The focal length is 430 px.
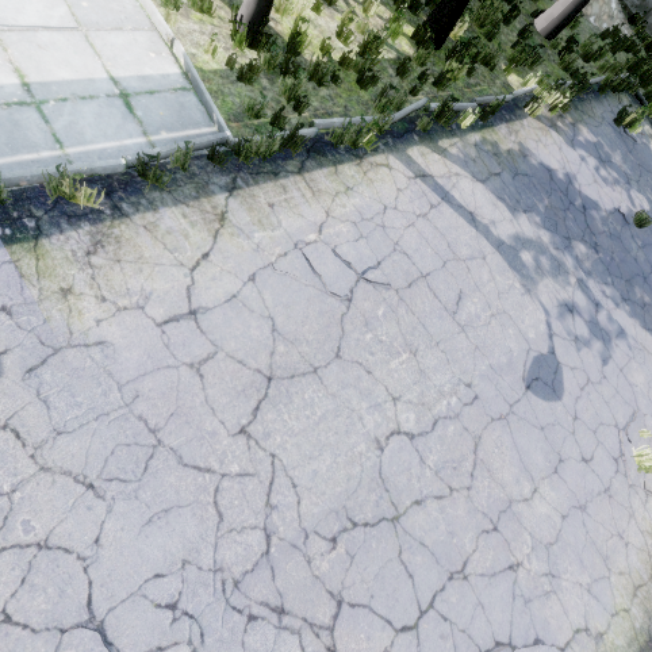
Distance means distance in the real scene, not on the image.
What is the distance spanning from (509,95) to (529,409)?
7279 millimetres

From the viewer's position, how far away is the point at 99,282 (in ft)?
14.1

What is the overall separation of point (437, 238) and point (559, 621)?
5608 millimetres

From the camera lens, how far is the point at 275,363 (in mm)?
4921

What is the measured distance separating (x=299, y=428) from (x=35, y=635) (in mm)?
2891

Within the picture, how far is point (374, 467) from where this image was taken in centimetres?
501

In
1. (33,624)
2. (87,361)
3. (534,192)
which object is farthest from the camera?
(534,192)

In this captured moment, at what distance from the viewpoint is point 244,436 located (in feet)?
14.4

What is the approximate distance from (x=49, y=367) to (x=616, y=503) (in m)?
8.06

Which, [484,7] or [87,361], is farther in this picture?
[484,7]

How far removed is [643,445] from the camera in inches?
296

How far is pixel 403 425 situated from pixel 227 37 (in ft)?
20.3

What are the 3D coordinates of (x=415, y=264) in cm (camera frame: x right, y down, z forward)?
(133, -90, 681)

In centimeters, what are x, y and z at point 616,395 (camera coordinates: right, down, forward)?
(512, 128, 806)

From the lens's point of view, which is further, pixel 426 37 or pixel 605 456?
pixel 426 37

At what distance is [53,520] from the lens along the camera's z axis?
329 centimetres

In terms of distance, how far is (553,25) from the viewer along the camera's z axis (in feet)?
42.5

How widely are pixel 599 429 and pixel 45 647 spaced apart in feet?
26.5

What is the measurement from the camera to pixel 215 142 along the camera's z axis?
572cm

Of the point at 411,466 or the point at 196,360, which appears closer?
the point at 196,360

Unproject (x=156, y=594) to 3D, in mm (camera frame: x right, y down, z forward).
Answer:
(-1463, 2312, 3425)

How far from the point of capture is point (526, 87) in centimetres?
1100

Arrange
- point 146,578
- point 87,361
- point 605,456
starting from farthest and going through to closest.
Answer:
point 605,456 > point 87,361 > point 146,578
